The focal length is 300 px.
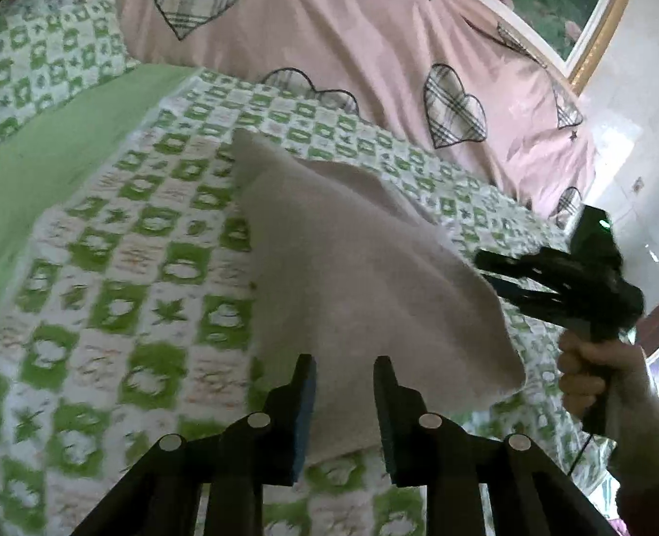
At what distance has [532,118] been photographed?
593 mm

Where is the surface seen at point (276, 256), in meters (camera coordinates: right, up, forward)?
(-0.036, 0.008, 0.200)

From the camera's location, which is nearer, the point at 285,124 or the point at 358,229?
the point at 358,229

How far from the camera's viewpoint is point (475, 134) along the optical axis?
0.586 m

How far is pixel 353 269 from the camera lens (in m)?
0.199

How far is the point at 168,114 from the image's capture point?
1.123ft

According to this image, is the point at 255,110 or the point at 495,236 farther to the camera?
the point at 495,236

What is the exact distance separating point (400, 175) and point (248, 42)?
1.271ft

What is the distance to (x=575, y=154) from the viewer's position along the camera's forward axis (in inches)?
25.50

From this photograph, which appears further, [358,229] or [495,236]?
[495,236]

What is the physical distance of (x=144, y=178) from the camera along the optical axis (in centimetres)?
26.6

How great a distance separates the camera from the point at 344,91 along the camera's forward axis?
520 mm

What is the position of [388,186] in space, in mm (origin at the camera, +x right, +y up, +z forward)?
(67, 95, 333)

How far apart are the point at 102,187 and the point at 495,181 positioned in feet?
2.638

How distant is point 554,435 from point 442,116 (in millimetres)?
623

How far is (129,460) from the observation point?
0.109 metres

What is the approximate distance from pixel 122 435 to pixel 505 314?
0.418 metres

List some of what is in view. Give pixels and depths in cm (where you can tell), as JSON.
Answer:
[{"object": "plain green strip", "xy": [50, 155]}, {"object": "folded beige fleece garment", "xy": [350, 271], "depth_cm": 19.6}]
